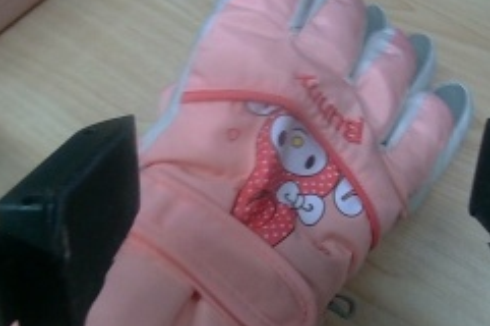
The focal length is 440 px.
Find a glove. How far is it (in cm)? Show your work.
Location: (301, 139)
Opposite edges: (151, 132), (356, 268)
Size in the image = sqrt((356 - 151)^2 + (268 - 132)^2) = 246 px
Physical size: about 8.3 cm
Distance from the camera = focal length * physical size / size in the image = 440 * 8.3 / 246 = 14.8 cm
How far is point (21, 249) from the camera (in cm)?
6.5
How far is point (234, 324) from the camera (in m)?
0.126
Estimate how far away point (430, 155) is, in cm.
17.7
